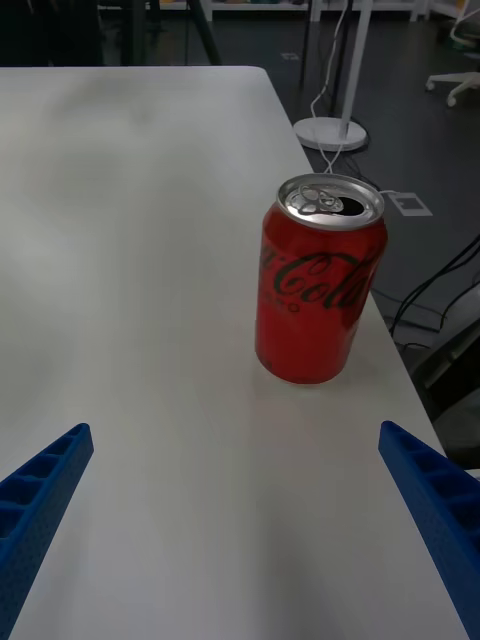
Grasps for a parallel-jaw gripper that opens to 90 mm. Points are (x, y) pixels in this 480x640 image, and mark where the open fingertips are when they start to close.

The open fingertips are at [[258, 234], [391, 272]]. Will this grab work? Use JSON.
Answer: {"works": true}

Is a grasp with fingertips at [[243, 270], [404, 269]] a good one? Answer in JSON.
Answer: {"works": true}

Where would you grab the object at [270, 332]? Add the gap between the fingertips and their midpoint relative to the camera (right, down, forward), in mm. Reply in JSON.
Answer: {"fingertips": [[243, 240], [400, 264]], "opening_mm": 87, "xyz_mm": [45, -39, 217]}

